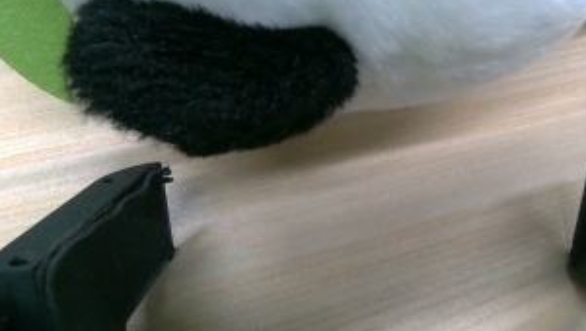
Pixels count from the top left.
At what distance from the camera does the green leaf at (14,18) appear?
a: 11 inches
b: 19 inches
c: 6 inches
d: 4 inches
Answer:
d: 4 inches
Which is more close to camera, the point at (370,330) or the point at (137,127)?
a: the point at (137,127)
b: the point at (370,330)
Answer:
a: the point at (137,127)
I'd like the distance from the camera to the point at (374,312). (in inches) Roughly is fine.
Answer:
4 inches
Tell me the distance between the camera and the point at (476,185).
a: 2 inches
b: 4 inches
Answer:
b: 4 inches
Could you work out the distance between the green leaf at (14,18) and the point at (460,203)?
a: 4 inches
b: 9 inches
c: 42 inches
d: 20 inches
Answer:
a: 4 inches
Depth estimate for the point at (108,168), please.
a: 3 inches
b: 4 inches
c: 2 inches
Answer:
b: 4 inches
The point at (431,256) closer than 4.7 inches to the lens?
a: Yes
b: No
Answer:
a: Yes
